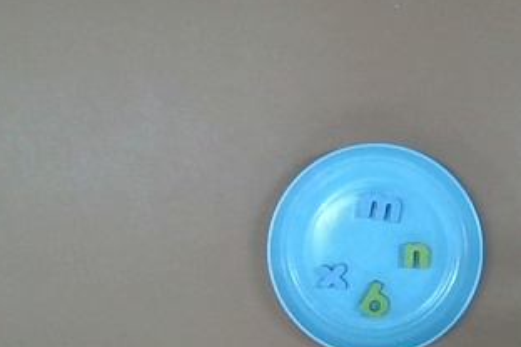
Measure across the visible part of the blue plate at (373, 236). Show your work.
True size ≈ 19.9 cm
Edge pixels: (268, 251), (481, 251)
Size in pixels = 481 - 268 = 213 px
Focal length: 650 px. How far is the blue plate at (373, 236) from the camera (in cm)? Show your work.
Depth = focal length × true size / size in pixels = 650 × 19.9 / 213 = 60.7 cm
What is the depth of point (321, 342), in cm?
60.2
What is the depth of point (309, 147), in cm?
62.5
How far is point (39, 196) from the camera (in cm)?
62.8
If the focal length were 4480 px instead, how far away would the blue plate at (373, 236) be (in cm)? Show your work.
Depth = focal length × true size / size in pixels = 4480 × 19.9 / 213 = 418.6 cm
